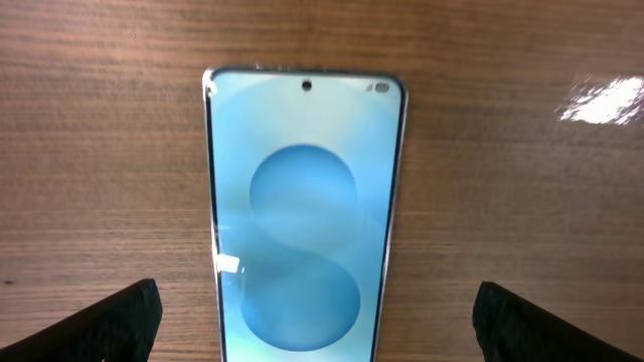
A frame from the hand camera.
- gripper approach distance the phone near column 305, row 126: 5 cm.
